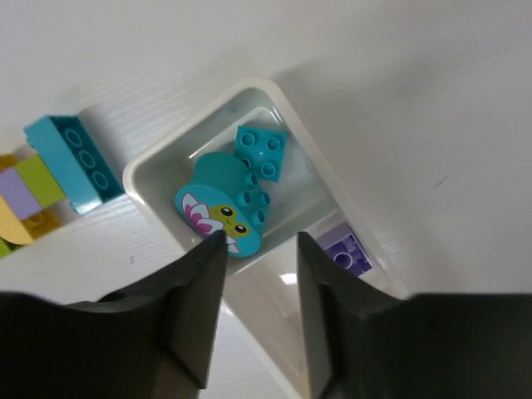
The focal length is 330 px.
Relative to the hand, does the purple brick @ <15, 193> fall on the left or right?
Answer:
Left.
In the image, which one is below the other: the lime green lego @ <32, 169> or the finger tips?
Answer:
The finger tips.
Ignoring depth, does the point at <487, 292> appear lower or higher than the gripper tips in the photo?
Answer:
Lower.
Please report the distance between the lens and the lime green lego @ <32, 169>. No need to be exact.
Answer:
8 in.
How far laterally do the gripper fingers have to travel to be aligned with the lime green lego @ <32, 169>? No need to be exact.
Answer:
Left: 6 in.
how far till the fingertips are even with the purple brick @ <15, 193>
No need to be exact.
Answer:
2 in.
